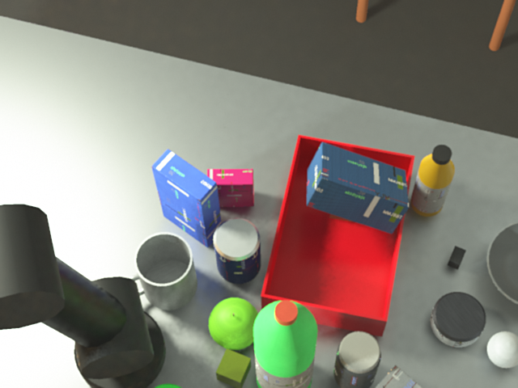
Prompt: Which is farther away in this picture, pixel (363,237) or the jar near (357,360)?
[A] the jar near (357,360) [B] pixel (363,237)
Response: B

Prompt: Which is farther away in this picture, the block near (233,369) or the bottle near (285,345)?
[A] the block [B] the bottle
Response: A

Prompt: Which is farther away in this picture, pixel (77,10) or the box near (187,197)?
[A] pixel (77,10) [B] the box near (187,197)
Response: A

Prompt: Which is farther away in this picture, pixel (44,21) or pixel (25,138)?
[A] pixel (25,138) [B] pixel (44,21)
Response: B

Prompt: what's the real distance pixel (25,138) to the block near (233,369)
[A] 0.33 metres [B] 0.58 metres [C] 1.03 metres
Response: B

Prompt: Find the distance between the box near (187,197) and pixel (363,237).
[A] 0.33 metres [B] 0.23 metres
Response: A

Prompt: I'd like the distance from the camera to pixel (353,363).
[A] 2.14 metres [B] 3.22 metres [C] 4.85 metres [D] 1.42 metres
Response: D

